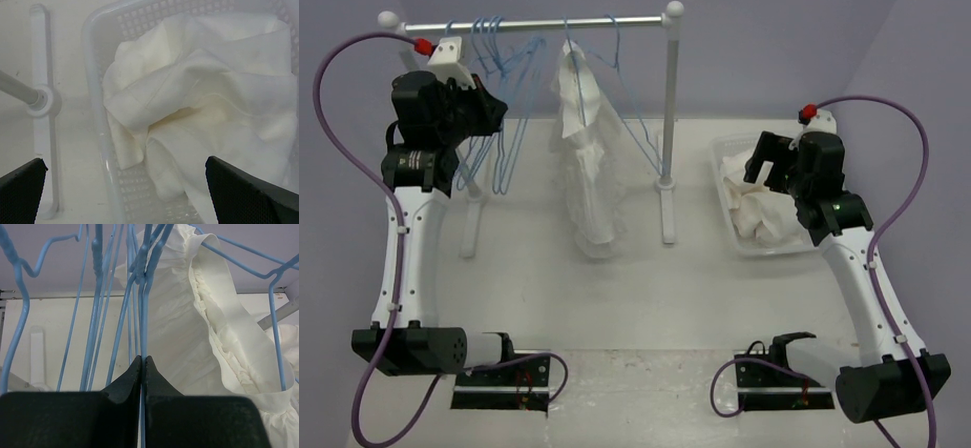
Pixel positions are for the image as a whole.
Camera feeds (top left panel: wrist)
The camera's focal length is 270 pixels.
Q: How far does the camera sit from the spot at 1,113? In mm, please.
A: Close to 466 millimetres.
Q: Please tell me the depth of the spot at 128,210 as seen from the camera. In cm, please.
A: The depth is 30.9 centimetres.
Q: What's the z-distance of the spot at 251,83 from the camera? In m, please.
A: Looks like 0.274 metres.
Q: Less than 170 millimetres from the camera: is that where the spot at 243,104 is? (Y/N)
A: N.
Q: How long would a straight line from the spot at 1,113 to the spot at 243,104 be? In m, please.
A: Somewhere around 0.404 metres.
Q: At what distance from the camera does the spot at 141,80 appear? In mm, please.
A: About 300 millimetres from the camera.
